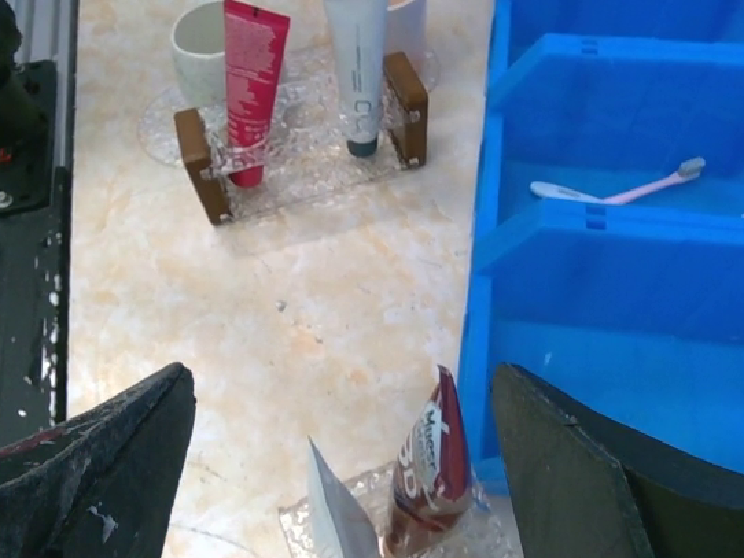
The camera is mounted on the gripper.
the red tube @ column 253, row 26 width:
38 mm
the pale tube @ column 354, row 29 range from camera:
405 mm
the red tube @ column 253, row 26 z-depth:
388 mm
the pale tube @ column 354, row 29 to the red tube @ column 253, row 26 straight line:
69 mm
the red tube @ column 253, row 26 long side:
98 mm
